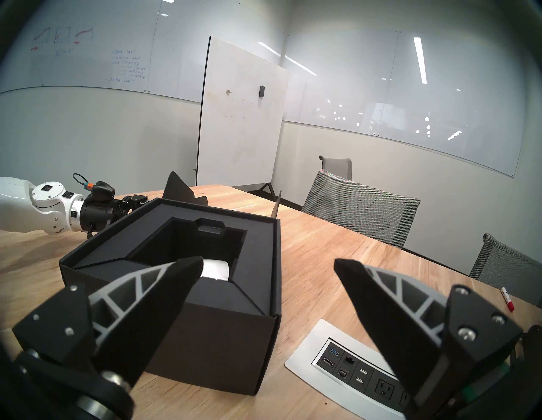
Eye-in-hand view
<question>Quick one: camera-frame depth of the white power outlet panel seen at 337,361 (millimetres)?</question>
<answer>Around 277 mm.</answer>
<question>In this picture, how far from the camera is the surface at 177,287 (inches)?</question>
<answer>3.4 in from the camera.</answer>
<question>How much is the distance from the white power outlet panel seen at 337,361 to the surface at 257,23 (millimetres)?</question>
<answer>About 3102 mm, straight-line.</answer>
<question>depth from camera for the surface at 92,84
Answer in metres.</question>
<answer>I'd estimate 1.308 m.</answer>
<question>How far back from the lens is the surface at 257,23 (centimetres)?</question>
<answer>Depth: 219.9 cm.</answer>
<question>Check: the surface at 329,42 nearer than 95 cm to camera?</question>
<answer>no</answer>
